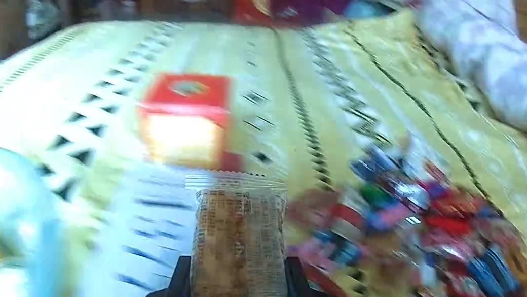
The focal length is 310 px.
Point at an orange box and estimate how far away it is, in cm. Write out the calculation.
Position in the image: (184, 111)
Edge pixels: (139, 117), (229, 123)
Apparent size = √((229 - 139)² + (123 - 117)²) = 90 px
Actual size ≈ 7.5 cm
Depth = focal length · actual size / apparent size = 310 · 7.5 / 90 = 25.8 cm
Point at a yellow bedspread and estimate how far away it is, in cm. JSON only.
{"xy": [313, 95], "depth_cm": 62.2}
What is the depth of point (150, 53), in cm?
73.8
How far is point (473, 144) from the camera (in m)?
0.523
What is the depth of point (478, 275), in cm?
25.4
